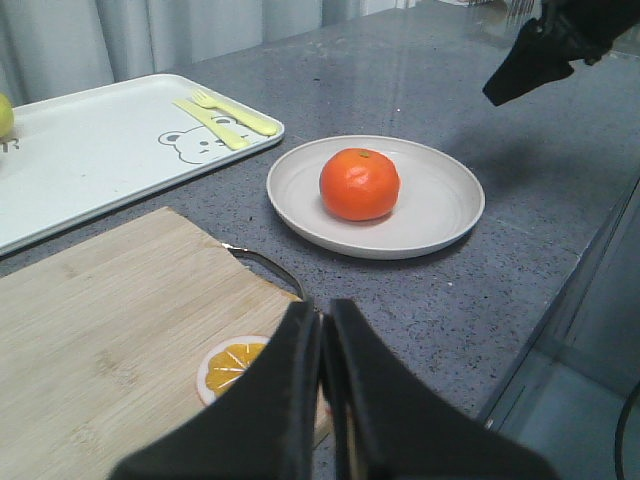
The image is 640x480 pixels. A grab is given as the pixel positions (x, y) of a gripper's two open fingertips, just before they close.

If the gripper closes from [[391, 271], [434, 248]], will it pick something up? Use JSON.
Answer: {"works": false, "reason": "slips"}

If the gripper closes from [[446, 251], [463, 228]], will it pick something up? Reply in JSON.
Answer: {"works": false, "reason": "too_narrow"}

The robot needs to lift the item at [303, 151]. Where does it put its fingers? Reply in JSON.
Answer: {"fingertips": [[435, 229], [476, 250]]}

